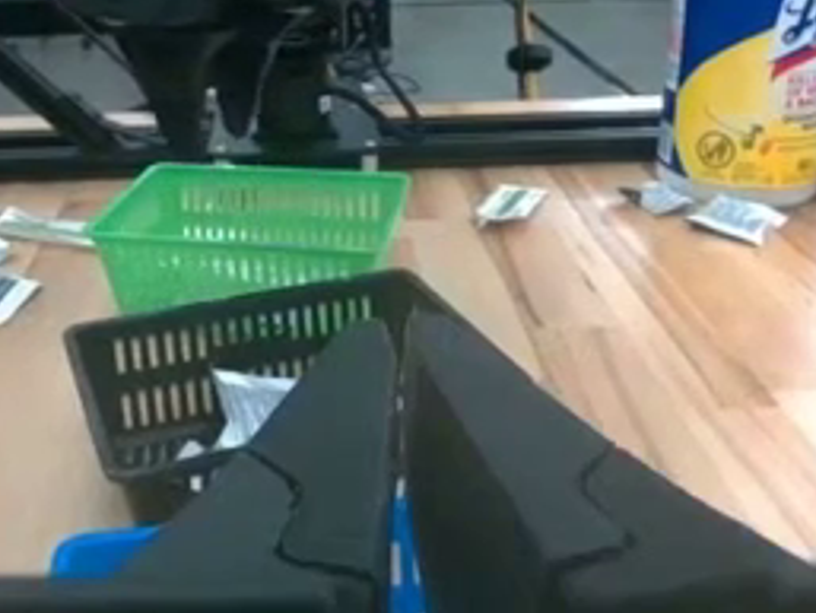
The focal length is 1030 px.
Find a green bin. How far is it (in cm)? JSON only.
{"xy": [258, 252], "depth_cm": 50.2}
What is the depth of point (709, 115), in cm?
65.5
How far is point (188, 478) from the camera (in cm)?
33.8
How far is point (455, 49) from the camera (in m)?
3.199
